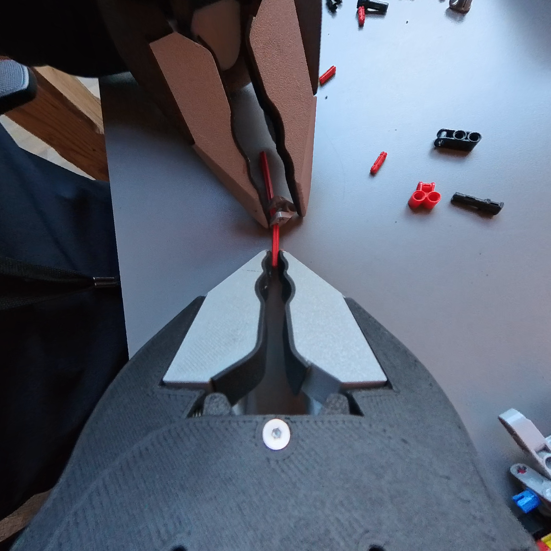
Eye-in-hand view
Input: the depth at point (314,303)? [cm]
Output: 9.3 cm
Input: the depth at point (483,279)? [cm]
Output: 12.8 cm
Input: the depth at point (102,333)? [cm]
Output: 18.7 cm
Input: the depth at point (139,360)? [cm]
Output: 6.9 cm
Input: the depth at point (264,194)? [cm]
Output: 16.9 cm
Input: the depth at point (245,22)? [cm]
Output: 11.9 cm
